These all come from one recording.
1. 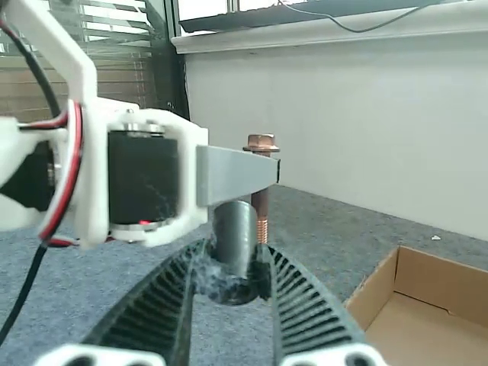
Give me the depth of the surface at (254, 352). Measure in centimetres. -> 28.2cm
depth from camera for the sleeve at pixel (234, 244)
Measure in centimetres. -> 11.3cm
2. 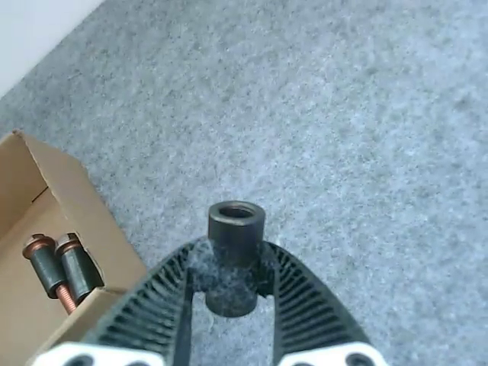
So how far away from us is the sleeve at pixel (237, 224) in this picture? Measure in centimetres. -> 10.1cm
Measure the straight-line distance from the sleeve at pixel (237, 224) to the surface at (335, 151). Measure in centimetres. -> 11.9cm
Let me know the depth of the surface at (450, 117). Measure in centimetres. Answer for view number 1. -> 42.0cm
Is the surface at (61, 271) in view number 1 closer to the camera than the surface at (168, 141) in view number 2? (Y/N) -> N
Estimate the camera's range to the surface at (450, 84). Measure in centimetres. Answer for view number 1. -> 41.0cm
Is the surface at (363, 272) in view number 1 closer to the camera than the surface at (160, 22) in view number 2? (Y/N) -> N
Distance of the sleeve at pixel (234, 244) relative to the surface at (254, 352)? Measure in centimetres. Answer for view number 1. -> 20.7cm
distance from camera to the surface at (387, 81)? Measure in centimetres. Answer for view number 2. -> 20.6cm
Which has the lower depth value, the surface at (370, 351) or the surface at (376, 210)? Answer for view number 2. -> the surface at (370, 351)
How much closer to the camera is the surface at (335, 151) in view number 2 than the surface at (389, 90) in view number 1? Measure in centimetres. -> 25.8cm
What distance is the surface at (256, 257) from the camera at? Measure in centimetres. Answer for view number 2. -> 10.7cm
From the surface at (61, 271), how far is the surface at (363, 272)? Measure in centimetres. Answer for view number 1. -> 35.1cm
